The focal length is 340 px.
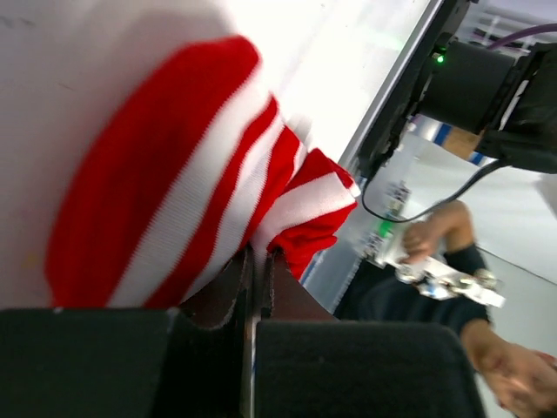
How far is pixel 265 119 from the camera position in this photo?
0.104 m

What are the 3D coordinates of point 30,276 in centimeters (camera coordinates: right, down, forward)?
(-5.2, 1.4, 7.1)

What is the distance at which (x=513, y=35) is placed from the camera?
1.674ft

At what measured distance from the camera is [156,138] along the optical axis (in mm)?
75

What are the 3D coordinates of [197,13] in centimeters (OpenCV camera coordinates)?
(-1.8, -4.4, 7.5)

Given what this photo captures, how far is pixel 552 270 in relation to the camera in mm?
1576

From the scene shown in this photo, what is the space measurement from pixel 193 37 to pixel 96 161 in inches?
1.40

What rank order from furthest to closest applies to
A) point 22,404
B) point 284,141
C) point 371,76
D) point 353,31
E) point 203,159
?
1. point 371,76
2. point 353,31
3. point 284,141
4. point 203,159
5. point 22,404

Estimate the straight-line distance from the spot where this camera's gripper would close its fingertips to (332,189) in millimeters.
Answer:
40

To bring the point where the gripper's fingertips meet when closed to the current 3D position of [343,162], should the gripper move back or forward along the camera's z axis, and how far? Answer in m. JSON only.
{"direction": "forward", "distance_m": 0.099}

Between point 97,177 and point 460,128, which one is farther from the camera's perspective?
point 460,128

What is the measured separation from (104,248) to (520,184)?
4.989 ft

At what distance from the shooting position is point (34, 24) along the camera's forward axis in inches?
1.99

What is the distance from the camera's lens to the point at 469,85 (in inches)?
10.38

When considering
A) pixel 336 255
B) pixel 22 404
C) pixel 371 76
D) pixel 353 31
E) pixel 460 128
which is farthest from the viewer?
pixel 336 255

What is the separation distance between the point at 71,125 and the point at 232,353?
5.0cm

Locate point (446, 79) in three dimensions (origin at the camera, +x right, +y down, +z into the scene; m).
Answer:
(0.135, -0.105, 0.271)

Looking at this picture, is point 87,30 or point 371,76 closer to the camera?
point 87,30

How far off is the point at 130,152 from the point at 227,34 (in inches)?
1.57

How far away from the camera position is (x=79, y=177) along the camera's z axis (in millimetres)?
69

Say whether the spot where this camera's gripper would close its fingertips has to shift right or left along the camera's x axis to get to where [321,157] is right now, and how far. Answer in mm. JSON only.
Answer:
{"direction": "right", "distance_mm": 25}

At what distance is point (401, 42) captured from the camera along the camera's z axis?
0.230 meters

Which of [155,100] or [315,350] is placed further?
[155,100]

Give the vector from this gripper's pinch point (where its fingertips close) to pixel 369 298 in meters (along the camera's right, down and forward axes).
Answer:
(0.280, 0.241, 0.862)

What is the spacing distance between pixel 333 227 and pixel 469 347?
0.975 m

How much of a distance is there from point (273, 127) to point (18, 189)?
0.242 ft

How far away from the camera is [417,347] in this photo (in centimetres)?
3.3
